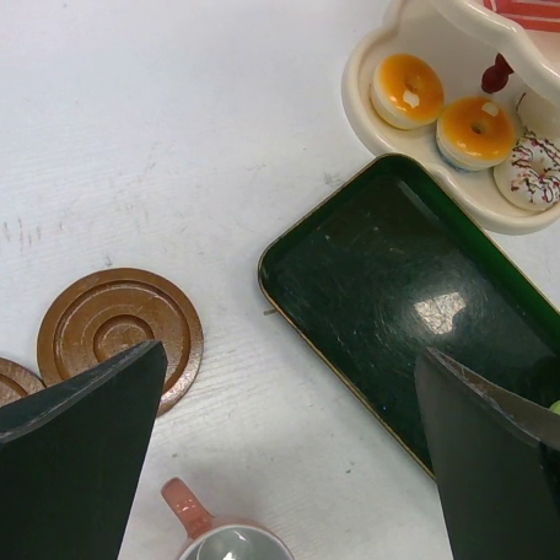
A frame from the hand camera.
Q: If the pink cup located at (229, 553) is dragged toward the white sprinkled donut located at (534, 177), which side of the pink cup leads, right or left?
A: Right
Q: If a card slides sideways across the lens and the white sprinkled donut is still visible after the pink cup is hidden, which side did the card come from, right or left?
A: Left
